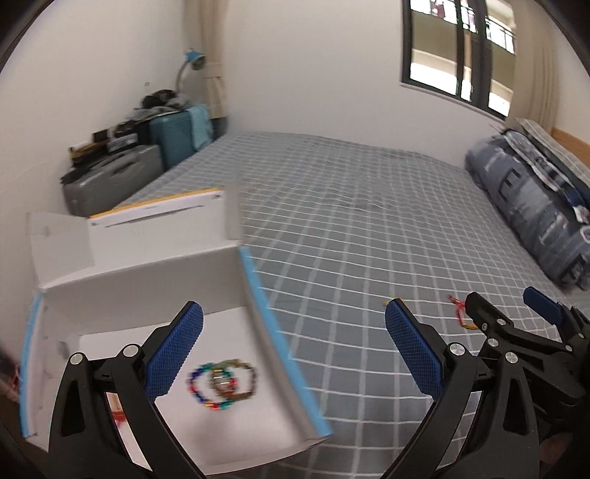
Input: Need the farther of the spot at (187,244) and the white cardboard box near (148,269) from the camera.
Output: The spot at (187,244) is further.
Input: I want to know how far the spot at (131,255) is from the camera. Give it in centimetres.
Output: Close to 40.2 cm.
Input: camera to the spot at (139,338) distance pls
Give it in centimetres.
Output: 26.2 cm from the camera.
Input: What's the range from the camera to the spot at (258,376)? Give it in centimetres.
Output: 24.9 cm or so.
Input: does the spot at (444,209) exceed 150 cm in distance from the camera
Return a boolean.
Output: false
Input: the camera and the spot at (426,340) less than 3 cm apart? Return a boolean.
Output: false
